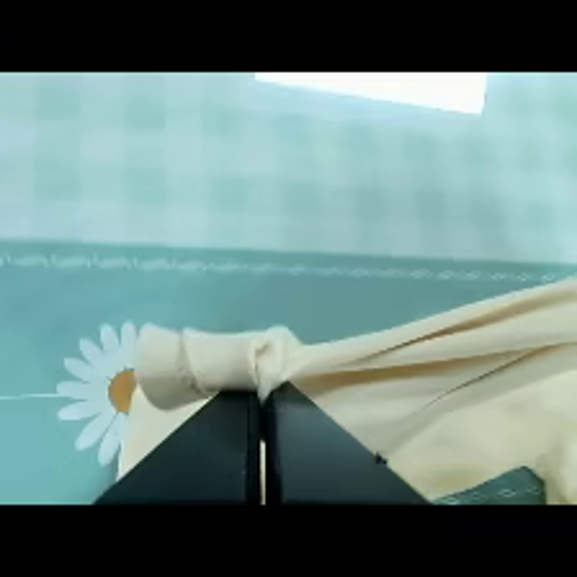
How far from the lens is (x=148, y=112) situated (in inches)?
23.24

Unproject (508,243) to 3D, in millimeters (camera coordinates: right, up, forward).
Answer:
(265, 61, 683)

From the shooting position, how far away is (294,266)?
0.591 meters

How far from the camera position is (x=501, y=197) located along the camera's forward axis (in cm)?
69.8

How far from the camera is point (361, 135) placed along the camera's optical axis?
0.662 meters

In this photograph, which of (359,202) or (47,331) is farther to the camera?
(359,202)

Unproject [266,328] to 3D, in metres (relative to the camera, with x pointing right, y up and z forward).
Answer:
(-0.002, -0.027, 0.565)

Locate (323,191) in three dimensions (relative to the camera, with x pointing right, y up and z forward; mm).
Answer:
(55, 108, 626)

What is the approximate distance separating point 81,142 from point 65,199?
0.193ft

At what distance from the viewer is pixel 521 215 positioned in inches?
27.57

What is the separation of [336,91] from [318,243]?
181mm

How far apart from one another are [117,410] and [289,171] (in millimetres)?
288

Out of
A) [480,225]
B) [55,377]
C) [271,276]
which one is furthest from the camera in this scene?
[480,225]

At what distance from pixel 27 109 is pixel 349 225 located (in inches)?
12.60

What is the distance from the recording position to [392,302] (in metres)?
0.615

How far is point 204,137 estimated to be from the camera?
0.601 m

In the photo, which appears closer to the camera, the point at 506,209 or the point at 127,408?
the point at 127,408

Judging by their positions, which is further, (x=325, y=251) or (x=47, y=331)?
(x=325, y=251)

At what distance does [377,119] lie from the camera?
67.4 centimetres

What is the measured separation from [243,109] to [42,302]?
0.278 metres

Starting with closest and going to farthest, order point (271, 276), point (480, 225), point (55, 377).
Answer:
1. point (55, 377)
2. point (271, 276)
3. point (480, 225)

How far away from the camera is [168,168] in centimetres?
57.9

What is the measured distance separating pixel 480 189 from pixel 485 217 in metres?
0.034
